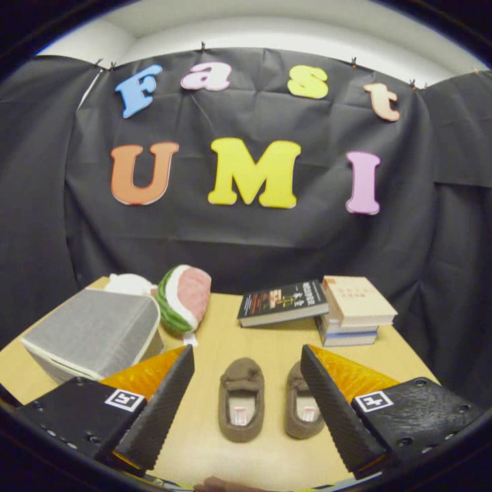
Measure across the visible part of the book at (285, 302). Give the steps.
True span ≈ 25.2 cm
Edge pixels: (239, 312), (324, 295)
Apparent span = √((324 − 239)² + (312 − 295)²) = 87 px
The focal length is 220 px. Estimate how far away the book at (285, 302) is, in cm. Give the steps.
Distance from the camera = focal length × true span ÷ apparent span = 220 × 25.2 ÷ 87 = 63.7 cm
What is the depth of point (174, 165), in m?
0.800
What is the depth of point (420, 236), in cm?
82.7
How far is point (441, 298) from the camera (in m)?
0.709
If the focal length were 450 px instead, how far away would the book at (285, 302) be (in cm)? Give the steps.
Distance from the camera = focal length × true span ÷ apparent span = 450 × 25.2 ÷ 87 = 130.3 cm
